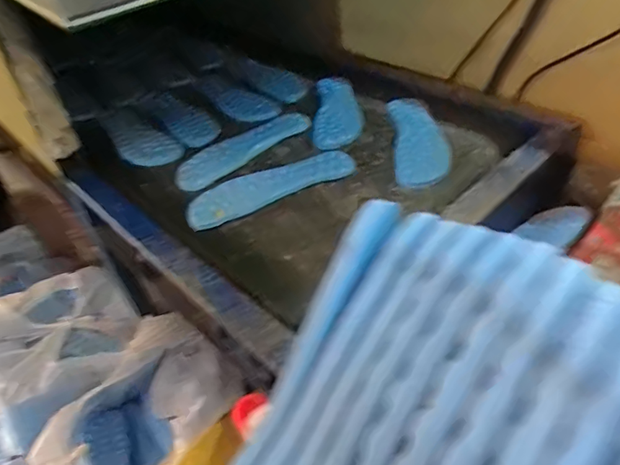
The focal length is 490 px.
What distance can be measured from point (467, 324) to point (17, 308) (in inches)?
38.83

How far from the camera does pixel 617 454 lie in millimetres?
141

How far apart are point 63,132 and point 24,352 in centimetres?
42.4

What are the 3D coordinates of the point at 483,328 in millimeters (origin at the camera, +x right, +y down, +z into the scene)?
(63, 35, 177)

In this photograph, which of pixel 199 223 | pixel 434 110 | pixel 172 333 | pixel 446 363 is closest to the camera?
pixel 446 363

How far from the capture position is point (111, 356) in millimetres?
882

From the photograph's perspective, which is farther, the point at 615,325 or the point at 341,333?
the point at 341,333

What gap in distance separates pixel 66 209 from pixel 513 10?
1.41 meters

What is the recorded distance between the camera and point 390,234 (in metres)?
0.23

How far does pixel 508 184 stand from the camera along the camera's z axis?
65.1cm

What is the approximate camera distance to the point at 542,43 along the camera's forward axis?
0.74 m

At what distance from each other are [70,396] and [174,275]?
0.42 m

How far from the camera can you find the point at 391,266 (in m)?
0.22

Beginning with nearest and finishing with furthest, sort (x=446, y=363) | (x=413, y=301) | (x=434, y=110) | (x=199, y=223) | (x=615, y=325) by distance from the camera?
(x=615, y=325)
(x=446, y=363)
(x=413, y=301)
(x=199, y=223)
(x=434, y=110)

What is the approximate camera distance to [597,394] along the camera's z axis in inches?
5.82

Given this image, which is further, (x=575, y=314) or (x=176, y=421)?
(x=176, y=421)

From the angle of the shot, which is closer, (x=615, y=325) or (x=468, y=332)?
(x=615, y=325)

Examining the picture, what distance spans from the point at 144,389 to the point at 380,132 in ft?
2.21

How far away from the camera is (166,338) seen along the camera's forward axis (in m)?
0.93

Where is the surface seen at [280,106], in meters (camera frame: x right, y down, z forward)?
(-0.050, -0.216, 0.833)

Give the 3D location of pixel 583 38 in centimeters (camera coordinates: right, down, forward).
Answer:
(38.9, -27.7, 69.3)

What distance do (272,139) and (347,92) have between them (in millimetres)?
177

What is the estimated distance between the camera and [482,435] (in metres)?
0.16
